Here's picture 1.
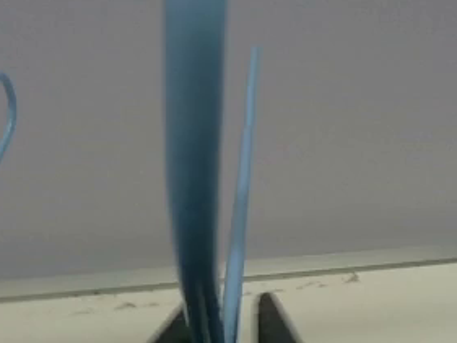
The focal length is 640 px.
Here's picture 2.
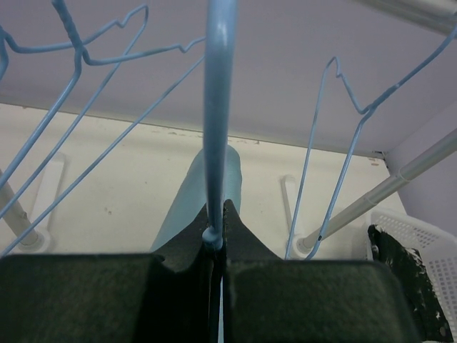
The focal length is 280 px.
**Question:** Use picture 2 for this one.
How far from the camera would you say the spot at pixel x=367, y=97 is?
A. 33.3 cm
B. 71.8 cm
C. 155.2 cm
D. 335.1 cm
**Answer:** B

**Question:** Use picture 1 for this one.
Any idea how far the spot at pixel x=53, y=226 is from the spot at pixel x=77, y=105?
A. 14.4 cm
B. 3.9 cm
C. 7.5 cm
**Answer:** A

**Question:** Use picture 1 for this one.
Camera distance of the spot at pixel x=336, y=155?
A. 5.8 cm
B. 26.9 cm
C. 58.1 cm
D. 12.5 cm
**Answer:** C

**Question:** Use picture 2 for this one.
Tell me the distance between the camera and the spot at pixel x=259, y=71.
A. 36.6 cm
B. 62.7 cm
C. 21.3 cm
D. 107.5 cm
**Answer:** B

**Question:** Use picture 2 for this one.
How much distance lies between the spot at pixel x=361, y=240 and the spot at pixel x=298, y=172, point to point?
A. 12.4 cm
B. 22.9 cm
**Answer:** B

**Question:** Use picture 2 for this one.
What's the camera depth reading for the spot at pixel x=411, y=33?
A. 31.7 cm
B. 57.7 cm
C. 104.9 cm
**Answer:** B

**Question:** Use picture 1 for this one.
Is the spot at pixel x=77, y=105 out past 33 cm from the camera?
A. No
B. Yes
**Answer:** B

